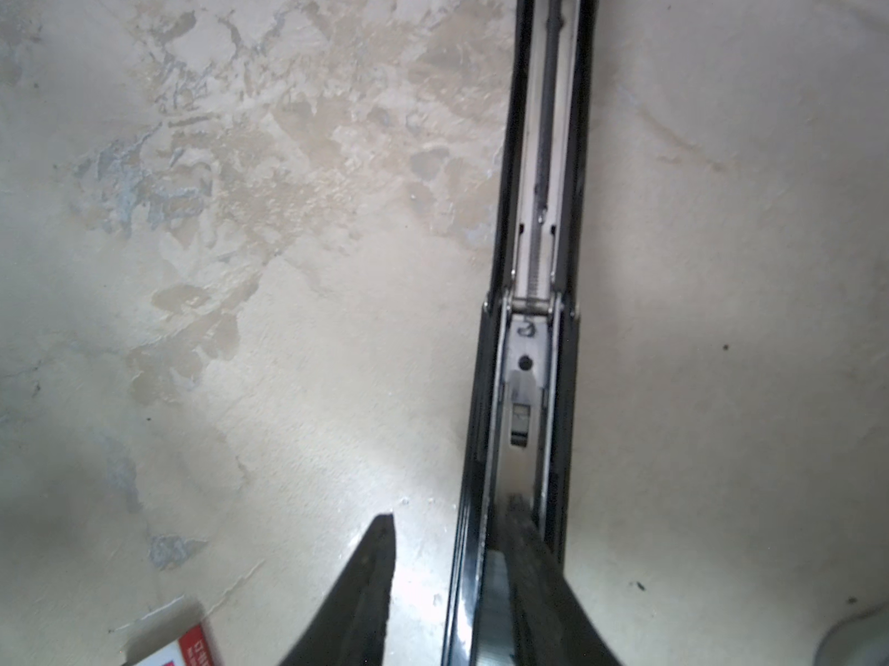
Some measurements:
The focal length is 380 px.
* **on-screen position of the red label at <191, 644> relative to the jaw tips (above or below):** Below.
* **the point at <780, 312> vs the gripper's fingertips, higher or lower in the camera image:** Higher.
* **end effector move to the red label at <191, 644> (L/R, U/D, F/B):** Left by 0.096 metres / down by 0.074 metres / forward by 0.015 metres.
